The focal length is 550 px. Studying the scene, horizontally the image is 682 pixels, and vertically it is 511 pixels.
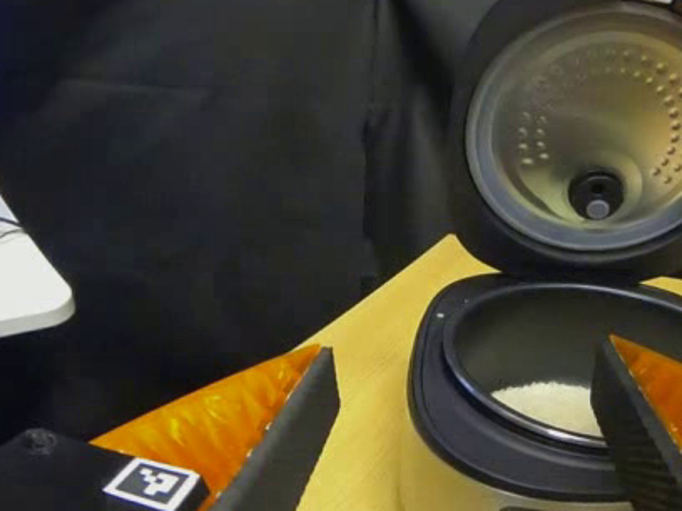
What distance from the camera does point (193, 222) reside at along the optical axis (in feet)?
2.999

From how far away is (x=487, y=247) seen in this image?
1.225ft

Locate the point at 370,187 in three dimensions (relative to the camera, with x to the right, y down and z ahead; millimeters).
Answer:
(58, -152, 1052)

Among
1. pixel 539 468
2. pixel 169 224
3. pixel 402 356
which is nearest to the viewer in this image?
pixel 539 468

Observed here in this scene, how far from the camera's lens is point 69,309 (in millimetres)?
478

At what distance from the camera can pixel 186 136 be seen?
0.844m

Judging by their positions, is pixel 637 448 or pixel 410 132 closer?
pixel 637 448

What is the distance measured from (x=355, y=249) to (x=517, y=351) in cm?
79.0

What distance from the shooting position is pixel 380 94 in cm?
96.2

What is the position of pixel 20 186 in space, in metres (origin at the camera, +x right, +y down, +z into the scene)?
(-0.519, -0.082, 0.736)

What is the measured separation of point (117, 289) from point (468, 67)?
0.792 metres

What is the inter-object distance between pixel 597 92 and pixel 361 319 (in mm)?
374

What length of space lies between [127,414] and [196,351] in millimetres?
230

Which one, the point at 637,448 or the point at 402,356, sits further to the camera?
the point at 402,356

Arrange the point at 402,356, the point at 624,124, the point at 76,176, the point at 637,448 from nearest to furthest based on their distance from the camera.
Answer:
the point at 637,448, the point at 624,124, the point at 402,356, the point at 76,176

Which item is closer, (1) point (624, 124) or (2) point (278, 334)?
(1) point (624, 124)

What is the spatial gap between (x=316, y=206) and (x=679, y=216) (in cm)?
76.5

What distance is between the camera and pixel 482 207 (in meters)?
0.353

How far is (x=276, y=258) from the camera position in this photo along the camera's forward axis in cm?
102.9

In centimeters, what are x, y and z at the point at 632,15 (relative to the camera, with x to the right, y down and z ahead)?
(16.7, -15.5, 24.4)

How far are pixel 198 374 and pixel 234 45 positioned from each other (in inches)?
27.92

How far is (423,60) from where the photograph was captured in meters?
0.902

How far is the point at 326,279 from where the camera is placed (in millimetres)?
1114
